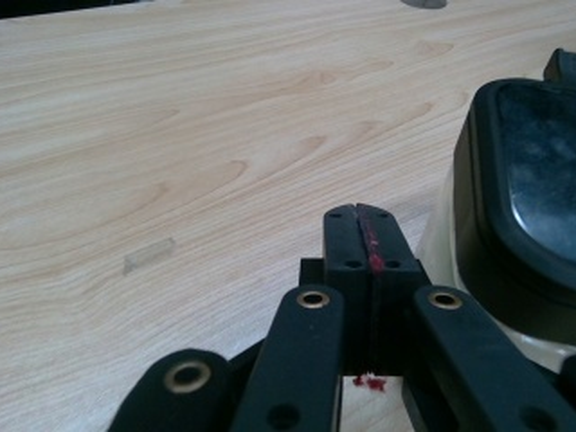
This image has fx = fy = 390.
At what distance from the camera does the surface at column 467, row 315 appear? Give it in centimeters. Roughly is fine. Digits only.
6
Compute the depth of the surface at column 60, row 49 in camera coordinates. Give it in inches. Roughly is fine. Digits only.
12
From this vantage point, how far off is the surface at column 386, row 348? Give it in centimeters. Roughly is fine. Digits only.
8
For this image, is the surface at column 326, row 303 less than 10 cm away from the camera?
Yes.
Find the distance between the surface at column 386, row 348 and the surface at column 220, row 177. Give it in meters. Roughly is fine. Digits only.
0.15
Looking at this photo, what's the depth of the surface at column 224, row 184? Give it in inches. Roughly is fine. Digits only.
8
